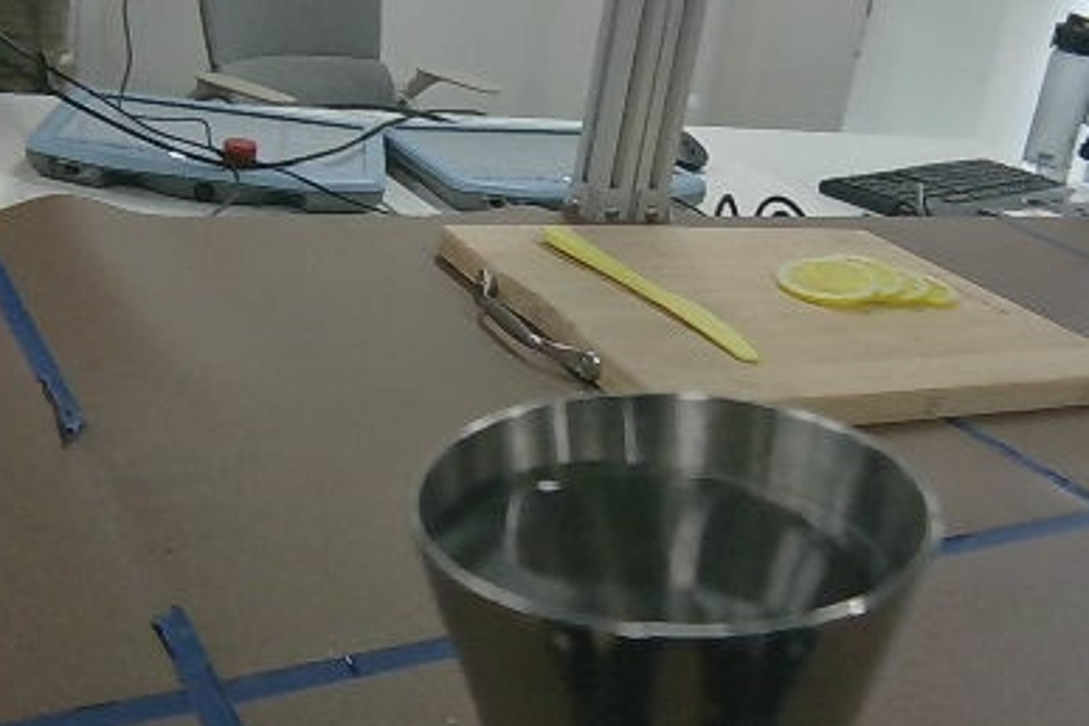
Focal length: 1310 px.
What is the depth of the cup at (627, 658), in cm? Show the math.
Actual span ≈ 6.5 cm
Endpoints: (460, 658), (879, 658)
Span in the image = 879 - 460 = 419 px
Distance from the camera = focal length * actual span / span in the image = 1310 * 6.5 / 419 = 20.3 cm
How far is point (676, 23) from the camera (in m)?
0.845
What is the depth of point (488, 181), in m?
1.179
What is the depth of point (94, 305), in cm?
65.3
